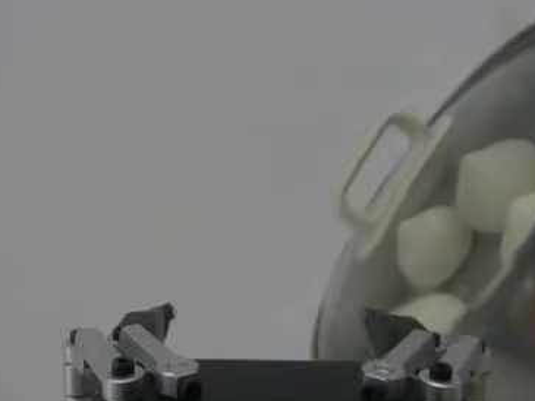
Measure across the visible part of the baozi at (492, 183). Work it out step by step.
True span ≈ 8.5 cm
Endpoints: (460, 216), (533, 142)
Apparent span = sqrt((533 - 460)^2 + (216 - 142)^2) = 104 px
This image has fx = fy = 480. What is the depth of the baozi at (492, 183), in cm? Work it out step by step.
Distance = focal length * true span / apparent span = 480 * 8.5 / 104 = 39.2 cm
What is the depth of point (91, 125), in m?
0.680
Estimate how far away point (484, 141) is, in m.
0.437
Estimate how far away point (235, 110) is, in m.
0.691
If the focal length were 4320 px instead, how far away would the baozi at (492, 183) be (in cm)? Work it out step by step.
Distance = focal length * true span / apparent span = 4320 * 8.5 / 104 = 353.1 cm
